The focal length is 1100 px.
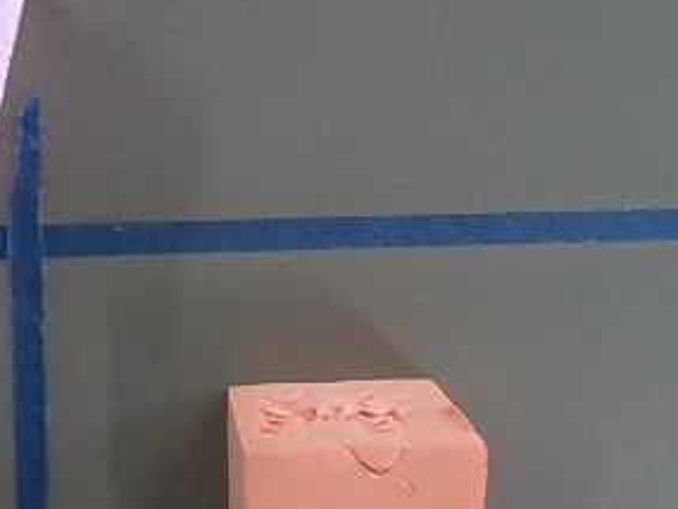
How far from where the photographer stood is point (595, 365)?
0.367 metres

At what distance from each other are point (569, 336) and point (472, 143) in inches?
2.81

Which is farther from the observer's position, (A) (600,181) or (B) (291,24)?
(A) (600,181)

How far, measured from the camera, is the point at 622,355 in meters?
0.368

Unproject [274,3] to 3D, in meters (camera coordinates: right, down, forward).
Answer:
(-0.019, -0.076, 0.332)

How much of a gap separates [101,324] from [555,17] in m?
0.171

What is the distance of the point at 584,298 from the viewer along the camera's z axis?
363 millimetres

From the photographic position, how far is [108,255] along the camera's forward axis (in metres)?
0.336

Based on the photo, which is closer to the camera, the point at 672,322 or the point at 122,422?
the point at 122,422

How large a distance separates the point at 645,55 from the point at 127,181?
0.168 metres

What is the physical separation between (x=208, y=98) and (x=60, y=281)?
72mm

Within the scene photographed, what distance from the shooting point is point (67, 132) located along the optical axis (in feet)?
1.075

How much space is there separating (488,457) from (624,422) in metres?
0.047

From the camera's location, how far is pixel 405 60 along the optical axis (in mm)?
341

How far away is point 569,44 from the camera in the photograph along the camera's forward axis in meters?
0.348

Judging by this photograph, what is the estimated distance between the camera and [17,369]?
1.105 feet

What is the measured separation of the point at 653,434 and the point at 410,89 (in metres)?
0.141

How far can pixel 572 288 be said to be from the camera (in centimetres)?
36.1

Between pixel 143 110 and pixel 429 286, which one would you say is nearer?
pixel 143 110

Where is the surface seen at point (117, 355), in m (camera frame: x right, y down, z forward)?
(-0.068, 0.031, 0.341)

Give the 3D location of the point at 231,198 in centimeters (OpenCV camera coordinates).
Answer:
(-3.3, -1.7, 33.9)
